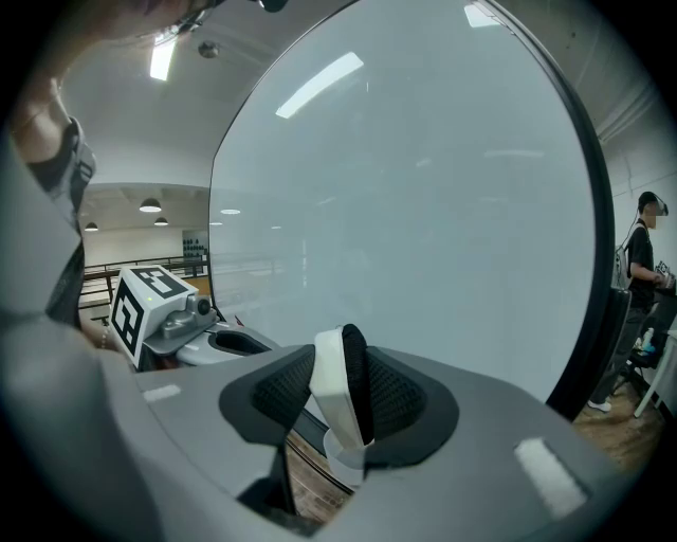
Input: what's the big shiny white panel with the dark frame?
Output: it looks like a whiteboard.
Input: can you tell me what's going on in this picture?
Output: a gripper is holding a white and black object in front of a big whiteboard in an indoor space, with someone in dark clothes standing off to the right.
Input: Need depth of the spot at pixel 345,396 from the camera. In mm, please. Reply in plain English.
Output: It's roughly 86 millimetres from the lens.
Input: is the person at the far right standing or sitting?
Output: standing up
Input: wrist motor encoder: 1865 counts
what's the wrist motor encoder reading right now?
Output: 1865 counts
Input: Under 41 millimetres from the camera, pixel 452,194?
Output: Nope.
